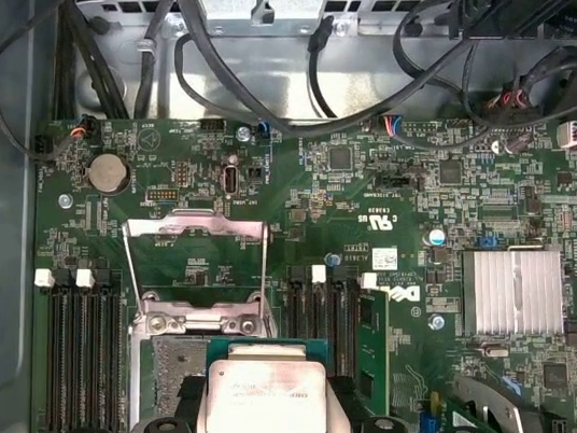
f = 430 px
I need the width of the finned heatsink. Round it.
5 centimetres

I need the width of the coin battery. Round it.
2 centimetres

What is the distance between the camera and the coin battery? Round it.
22 centimetres

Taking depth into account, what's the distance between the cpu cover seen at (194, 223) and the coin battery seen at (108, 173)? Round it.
5 centimetres

